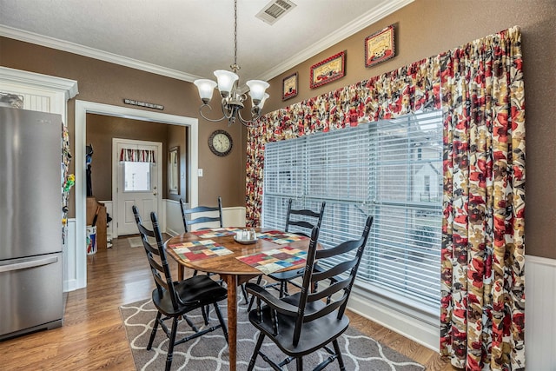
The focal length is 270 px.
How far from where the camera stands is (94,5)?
2.30 metres

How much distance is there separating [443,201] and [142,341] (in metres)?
2.44

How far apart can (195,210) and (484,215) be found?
2406mm

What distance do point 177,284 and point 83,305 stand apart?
1326 millimetres

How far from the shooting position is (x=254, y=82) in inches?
78.5

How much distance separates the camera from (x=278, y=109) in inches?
138

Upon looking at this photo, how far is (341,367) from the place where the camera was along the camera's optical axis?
5.18ft

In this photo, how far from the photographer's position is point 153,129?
6.09 m

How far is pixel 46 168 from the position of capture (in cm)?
217

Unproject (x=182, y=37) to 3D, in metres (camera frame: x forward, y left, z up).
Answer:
(2.82, 1.01, 1.56)

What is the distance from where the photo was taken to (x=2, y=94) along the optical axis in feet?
8.09

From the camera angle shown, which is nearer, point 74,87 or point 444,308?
point 444,308

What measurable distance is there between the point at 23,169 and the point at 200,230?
1.43 meters

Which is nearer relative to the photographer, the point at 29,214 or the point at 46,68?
the point at 29,214

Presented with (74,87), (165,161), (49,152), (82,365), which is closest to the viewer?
(82,365)

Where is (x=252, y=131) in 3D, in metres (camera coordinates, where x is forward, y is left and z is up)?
(3.88, 0.37, 0.78)

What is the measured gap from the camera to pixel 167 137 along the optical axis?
245 inches

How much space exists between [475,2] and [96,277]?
459 centimetres

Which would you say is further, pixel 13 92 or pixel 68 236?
pixel 68 236

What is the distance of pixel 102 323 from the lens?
2281mm

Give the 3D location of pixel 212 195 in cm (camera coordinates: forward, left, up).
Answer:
(406, 100, -15)

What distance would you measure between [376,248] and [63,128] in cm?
326

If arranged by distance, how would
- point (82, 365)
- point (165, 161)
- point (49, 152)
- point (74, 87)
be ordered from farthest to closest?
point (165, 161), point (74, 87), point (49, 152), point (82, 365)
